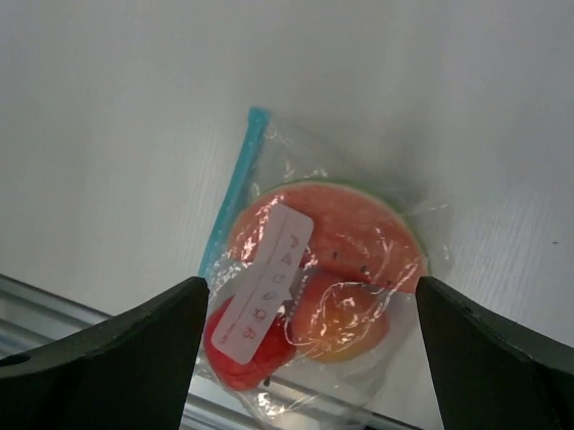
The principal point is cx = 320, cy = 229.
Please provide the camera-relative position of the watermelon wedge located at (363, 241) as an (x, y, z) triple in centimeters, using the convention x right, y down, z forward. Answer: 2.7, 0.8, 25.9
